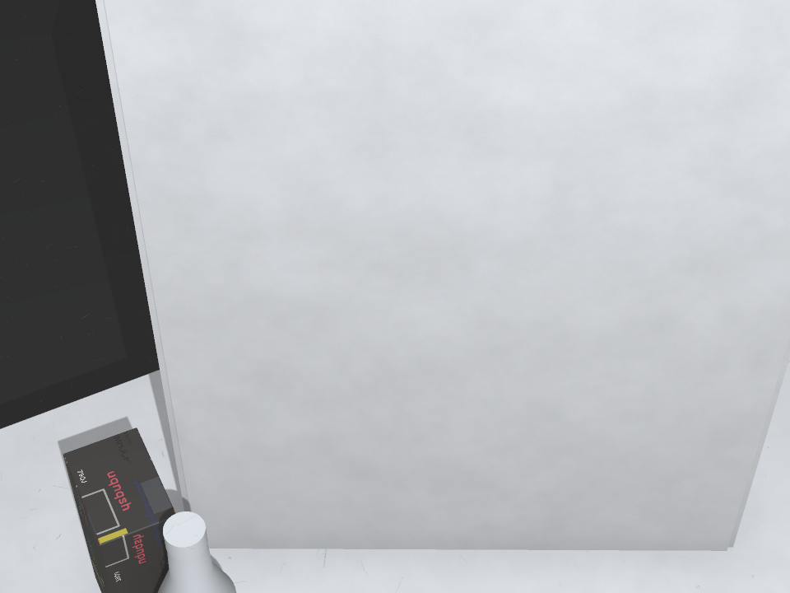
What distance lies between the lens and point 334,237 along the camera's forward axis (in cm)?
105.9

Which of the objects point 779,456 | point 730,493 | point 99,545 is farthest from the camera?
point 779,456

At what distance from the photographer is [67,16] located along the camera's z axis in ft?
9.67

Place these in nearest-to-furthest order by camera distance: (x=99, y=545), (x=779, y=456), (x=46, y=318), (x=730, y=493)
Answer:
(x=99, y=545)
(x=730, y=493)
(x=779, y=456)
(x=46, y=318)

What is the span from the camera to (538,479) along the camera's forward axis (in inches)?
49.96

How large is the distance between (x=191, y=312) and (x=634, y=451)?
379mm

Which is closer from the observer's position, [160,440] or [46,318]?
[160,440]

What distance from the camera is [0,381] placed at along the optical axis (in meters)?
2.35

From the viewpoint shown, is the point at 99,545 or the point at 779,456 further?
the point at 779,456

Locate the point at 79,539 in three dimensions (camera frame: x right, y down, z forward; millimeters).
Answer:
(-276, 212, 1353)

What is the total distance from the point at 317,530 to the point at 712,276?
433 mm

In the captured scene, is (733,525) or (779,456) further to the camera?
(779,456)

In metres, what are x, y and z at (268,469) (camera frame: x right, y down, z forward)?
(-0.103, 0.141, 1.259)

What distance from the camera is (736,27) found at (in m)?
0.92

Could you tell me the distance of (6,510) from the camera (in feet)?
4.51

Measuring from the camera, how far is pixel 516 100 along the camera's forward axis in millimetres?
967

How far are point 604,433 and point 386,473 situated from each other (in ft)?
0.59

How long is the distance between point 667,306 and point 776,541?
348mm

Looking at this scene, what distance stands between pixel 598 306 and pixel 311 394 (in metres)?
0.23

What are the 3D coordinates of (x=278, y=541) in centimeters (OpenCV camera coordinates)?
(-10.1, 21.2, 133.9)

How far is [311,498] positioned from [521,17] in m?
0.52

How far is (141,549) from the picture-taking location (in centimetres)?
116.5

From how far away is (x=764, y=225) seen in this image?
104.8 centimetres
